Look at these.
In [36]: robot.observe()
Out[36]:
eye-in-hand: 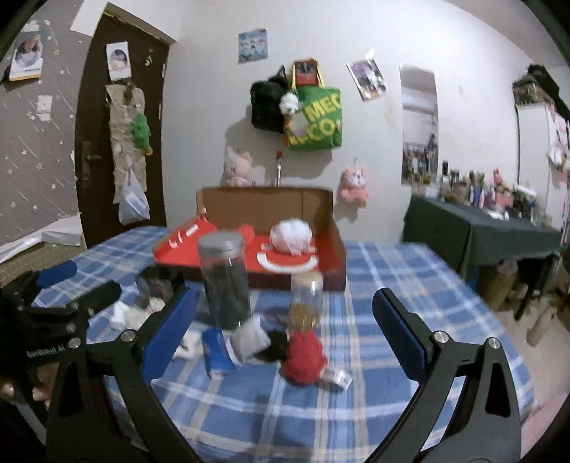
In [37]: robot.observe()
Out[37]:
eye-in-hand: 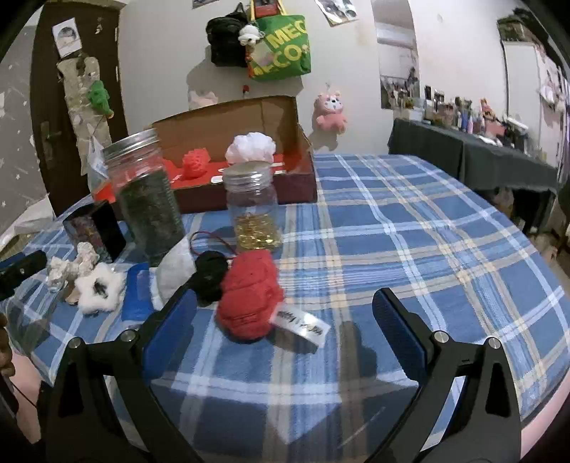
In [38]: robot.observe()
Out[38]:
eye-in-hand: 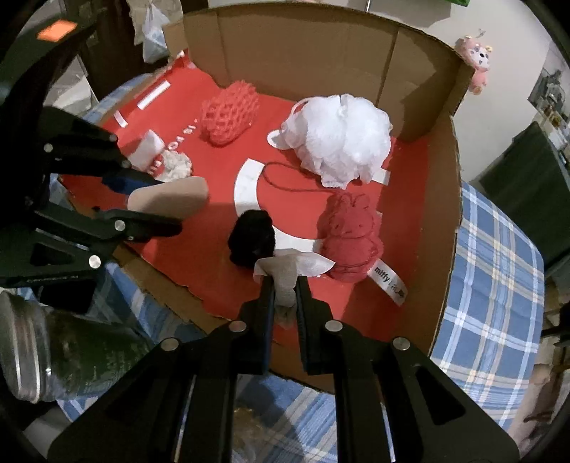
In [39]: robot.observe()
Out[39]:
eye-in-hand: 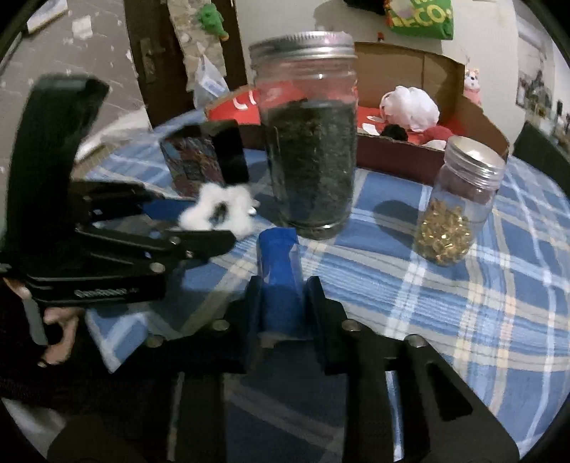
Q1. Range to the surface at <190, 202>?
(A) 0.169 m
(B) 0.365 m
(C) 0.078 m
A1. (A) 0.169 m

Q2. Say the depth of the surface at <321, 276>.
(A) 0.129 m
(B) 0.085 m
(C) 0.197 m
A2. (A) 0.129 m

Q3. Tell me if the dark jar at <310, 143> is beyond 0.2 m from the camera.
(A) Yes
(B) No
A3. (B) No

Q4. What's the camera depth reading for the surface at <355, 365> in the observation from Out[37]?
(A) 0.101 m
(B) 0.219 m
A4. (A) 0.101 m

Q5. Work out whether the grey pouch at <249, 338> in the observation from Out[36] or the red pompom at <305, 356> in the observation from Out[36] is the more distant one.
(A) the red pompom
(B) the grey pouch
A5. (B) the grey pouch

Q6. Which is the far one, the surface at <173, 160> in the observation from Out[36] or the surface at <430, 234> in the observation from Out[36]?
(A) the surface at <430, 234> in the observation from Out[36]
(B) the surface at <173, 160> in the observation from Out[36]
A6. (B) the surface at <173, 160> in the observation from Out[36]

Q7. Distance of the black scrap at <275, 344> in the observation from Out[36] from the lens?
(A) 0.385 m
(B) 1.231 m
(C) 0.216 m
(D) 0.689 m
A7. (C) 0.216 m

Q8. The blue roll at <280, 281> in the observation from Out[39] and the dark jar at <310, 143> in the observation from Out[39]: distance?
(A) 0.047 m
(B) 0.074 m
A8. (B) 0.074 m

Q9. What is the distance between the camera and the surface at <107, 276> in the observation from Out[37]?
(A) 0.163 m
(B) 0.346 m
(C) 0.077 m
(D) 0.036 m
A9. (A) 0.163 m

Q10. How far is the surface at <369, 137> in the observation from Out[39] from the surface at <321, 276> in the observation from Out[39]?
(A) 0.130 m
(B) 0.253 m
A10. (A) 0.130 m

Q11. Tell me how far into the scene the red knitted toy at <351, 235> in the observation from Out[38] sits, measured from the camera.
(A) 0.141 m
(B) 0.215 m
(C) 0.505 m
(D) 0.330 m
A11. (A) 0.141 m

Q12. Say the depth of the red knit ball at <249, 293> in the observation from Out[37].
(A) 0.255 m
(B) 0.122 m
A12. (B) 0.122 m

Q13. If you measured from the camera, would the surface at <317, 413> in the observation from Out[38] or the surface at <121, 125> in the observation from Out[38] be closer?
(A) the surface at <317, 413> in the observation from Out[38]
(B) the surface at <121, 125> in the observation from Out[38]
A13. (A) the surface at <317, 413> in the observation from Out[38]

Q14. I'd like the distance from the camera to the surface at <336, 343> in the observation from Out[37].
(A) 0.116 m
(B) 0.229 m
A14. (A) 0.116 m

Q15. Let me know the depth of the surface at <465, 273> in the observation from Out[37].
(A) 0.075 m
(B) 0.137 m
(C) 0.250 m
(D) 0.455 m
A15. (B) 0.137 m

